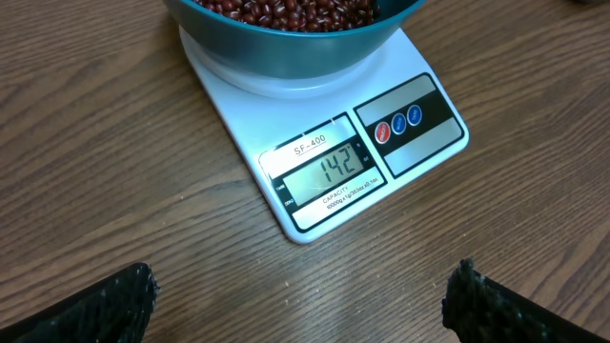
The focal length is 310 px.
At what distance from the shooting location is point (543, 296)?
212mm

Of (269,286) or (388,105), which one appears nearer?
(269,286)

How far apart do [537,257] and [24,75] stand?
1.258 ft

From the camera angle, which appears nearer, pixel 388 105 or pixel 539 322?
pixel 539 322

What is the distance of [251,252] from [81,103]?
6.17 inches

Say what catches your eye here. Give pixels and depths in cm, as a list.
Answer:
- blue bowl (287,48): 13.6 cm
- white scale (315,171): 19.9 cm

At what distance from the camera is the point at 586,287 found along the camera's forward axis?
21.8 cm

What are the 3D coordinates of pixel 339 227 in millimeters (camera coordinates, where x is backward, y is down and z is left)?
(-208, 37, -22)

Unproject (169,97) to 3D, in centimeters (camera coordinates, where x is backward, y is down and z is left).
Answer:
(-22.1, -5.3, 9.8)

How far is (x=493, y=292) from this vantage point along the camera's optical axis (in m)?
0.075

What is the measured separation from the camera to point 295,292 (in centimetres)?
19.3

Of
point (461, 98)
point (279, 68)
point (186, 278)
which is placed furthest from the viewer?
point (461, 98)

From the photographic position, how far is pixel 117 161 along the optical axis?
0.666ft

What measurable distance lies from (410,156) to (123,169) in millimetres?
192

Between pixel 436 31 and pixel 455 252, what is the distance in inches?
7.35

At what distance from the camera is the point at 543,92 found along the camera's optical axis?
0.865 ft

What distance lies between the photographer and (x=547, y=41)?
0.282 m

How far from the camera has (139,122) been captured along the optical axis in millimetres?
213
